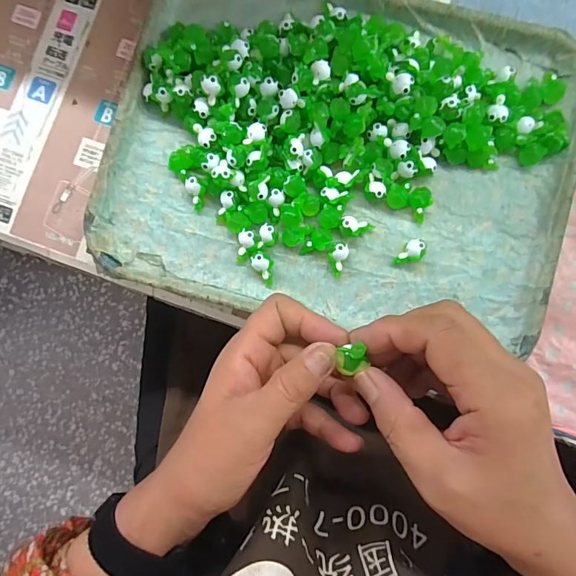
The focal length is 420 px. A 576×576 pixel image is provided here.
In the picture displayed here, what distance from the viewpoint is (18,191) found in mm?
345

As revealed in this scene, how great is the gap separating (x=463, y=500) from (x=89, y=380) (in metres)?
1.090

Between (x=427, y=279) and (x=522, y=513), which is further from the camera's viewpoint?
(x=427, y=279)

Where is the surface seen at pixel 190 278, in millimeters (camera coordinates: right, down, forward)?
(-76, -7, 325)

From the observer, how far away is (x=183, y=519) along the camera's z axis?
21.9 centimetres

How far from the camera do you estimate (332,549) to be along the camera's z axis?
0.860 ft

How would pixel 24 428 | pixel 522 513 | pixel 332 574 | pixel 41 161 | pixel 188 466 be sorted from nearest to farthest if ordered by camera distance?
pixel 522 513, pixel 188 466, pixel 332 574, pixel 41 161, pixel 24 428

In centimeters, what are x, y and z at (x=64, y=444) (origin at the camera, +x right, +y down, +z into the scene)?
(-58.2, 41.0, 107.0)

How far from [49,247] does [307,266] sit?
8.27 inches

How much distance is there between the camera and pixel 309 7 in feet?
1.121

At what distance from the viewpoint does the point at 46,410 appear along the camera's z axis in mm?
1084

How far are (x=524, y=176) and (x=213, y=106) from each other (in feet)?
0.793

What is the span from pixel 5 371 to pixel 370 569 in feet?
3.875

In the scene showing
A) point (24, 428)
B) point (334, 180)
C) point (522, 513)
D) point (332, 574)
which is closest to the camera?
point (522, 513)

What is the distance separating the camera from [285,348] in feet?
0.860

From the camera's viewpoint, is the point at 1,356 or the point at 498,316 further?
the point at 1,356

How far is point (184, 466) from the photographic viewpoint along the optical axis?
0.216m

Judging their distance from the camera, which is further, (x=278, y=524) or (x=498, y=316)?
(x=498, y=316)

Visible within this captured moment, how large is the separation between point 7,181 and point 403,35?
33.4cm

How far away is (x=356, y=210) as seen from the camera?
329mm

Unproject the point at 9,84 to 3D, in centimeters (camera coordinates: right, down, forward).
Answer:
(-23.2, -16.9, 35.3)

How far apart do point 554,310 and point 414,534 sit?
0.195 metres

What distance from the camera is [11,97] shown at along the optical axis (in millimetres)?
352
